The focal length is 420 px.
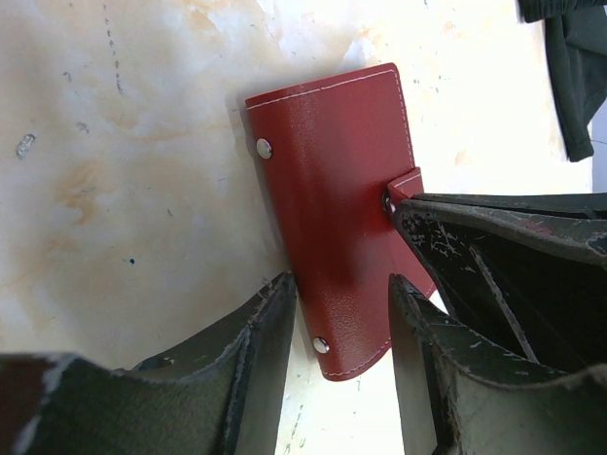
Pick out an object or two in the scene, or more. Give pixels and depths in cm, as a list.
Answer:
- card holder (331, 192): 14.4 cm

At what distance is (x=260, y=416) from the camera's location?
0.305 ft

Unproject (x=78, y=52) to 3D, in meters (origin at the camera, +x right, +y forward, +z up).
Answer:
(-0.054, 0.105, 0.042)

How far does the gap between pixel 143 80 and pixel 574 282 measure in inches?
4.82

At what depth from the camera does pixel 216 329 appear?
0.095 meters

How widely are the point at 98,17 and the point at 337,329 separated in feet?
0.388

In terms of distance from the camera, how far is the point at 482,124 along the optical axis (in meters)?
0.259

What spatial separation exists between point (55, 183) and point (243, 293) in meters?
0.064

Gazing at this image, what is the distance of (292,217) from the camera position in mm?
142

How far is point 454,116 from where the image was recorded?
233 millimetres

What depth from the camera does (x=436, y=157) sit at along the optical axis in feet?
0.729

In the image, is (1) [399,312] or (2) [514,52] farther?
(2) [514,52]

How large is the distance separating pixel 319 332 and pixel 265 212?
0.048 metres

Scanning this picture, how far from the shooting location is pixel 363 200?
153mm

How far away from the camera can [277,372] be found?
118 mm

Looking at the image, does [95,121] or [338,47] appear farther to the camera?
[338,47]

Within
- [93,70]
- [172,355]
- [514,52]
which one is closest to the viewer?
[172,355]

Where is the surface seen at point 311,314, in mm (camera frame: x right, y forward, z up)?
(3, 153, -32)
